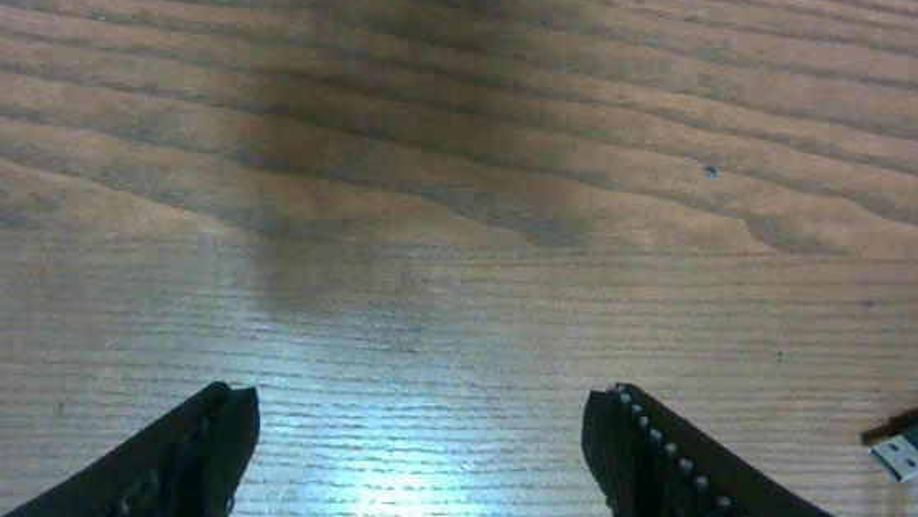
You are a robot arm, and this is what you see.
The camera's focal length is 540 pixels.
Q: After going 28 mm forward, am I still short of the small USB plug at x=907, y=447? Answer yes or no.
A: yes
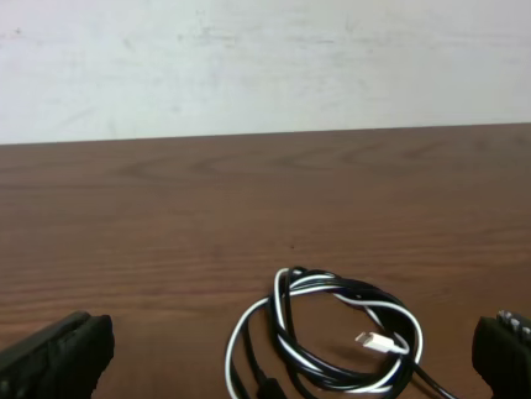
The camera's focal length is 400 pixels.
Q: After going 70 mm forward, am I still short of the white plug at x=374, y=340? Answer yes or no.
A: yes
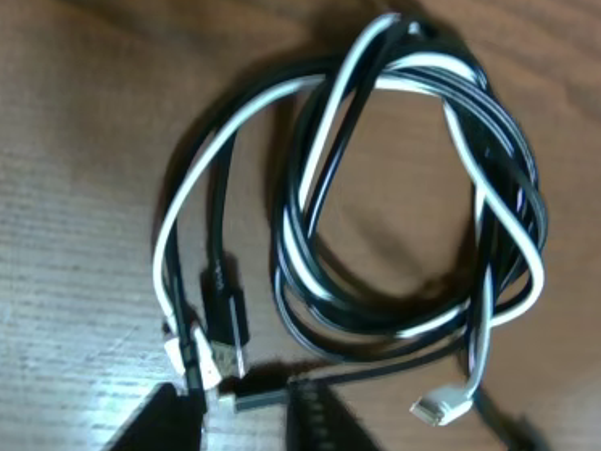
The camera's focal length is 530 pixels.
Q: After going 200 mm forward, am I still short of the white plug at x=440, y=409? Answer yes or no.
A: no
